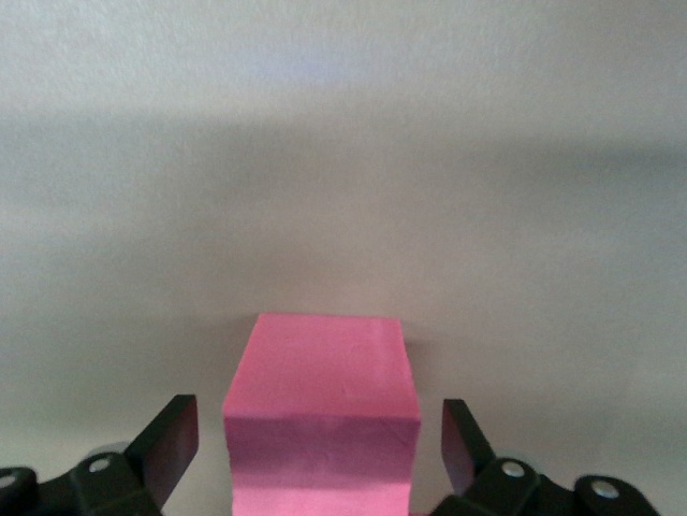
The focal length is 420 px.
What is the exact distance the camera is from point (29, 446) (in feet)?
0.680

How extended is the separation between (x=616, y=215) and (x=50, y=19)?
212 mm

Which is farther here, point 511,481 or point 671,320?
point 671,320

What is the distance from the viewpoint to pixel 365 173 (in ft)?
0.507

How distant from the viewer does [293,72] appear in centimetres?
14.2

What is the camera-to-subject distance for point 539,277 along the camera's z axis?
0.169 metres

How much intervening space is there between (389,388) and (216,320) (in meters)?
0.084

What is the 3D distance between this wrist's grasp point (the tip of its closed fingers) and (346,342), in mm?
34

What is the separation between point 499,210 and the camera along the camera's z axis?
15.9 centimetres

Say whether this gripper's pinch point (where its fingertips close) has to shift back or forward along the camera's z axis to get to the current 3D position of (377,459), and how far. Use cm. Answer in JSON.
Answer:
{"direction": "back", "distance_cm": 3.6}

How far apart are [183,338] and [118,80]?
10.4 cm

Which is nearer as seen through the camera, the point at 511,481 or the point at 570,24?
the point at 511,481

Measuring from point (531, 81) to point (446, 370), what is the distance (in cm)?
12.0

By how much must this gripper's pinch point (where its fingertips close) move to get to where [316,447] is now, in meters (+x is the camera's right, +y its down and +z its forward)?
(0.001, -0.006, -0.038)

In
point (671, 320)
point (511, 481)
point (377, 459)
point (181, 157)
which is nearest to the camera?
point (511, 481)

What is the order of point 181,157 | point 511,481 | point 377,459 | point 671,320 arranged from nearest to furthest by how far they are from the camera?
point 511,481 < point 377,459 < point 181,157 < point 671,320

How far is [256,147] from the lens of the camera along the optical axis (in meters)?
0.151

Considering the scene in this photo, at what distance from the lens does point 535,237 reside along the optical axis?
163mm

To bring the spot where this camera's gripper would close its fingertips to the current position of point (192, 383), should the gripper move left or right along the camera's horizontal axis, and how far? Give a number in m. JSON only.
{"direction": "left", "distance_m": 0.061}

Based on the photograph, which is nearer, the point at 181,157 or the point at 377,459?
the point at 377,459

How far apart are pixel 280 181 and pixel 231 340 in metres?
0.074

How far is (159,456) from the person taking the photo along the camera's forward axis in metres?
0.121

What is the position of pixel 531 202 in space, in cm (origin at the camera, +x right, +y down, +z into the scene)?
(7.0, -2.3, 15.8)

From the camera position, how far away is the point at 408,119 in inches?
5.79

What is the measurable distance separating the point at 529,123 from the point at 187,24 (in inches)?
4.80

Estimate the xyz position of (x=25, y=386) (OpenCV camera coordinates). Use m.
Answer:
(-0.151, 0.058, 0.193)

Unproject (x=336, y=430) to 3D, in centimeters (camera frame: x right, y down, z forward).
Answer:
(-0.3, 5.0, 12.4)
